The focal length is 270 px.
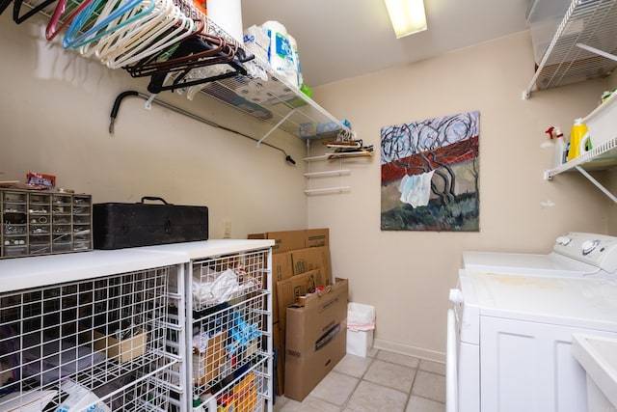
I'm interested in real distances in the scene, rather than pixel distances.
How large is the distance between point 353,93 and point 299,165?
0.86 m

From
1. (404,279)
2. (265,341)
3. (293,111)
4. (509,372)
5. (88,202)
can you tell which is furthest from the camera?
(404,279)

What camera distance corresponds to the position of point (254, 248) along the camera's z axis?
128 centimetres

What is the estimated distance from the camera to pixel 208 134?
1.77 meters

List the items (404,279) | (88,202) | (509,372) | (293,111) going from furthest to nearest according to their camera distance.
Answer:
1. (404,279)
2. (293,111)
3. (88,202)
4. (509,372)

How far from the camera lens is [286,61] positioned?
1.52m

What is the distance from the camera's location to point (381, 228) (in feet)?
7.98

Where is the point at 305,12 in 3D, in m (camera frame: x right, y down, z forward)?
(-0.02, -1.24, 1.75)

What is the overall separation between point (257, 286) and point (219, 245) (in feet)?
1.19

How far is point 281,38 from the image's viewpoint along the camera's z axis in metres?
1.49

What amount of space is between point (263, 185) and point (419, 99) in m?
1.50

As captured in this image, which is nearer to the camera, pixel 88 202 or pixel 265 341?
pixel 88 202

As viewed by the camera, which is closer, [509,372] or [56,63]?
[509,372]

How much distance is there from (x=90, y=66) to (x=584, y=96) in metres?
2.85

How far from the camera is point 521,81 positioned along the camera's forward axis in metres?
1.98

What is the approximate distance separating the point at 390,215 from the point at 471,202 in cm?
62

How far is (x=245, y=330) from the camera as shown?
1.31m

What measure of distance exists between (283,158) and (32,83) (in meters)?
1.69

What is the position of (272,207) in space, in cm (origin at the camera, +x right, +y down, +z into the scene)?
(-31, 2, 235)

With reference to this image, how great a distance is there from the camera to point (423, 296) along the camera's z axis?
226 cm

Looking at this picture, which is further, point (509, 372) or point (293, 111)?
point (293, 111)

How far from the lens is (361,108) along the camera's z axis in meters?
2.58

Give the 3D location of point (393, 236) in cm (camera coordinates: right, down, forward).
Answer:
(74, 27, 239)
